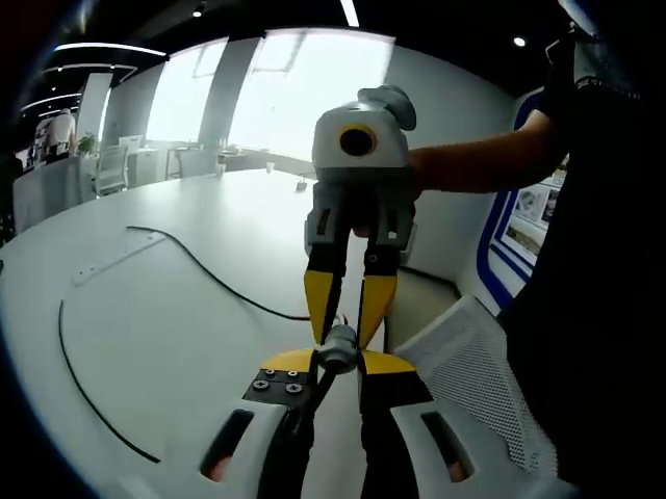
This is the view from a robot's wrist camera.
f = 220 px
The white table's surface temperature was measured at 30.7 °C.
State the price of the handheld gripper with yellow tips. Can't tell from the photo.
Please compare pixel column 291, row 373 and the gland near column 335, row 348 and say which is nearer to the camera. Pixel column 291, row 373
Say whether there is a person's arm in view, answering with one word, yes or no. Yes
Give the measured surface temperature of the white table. 30.7 °C
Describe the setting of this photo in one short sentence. It is an indoor office-like room with a large white table and bright windows.
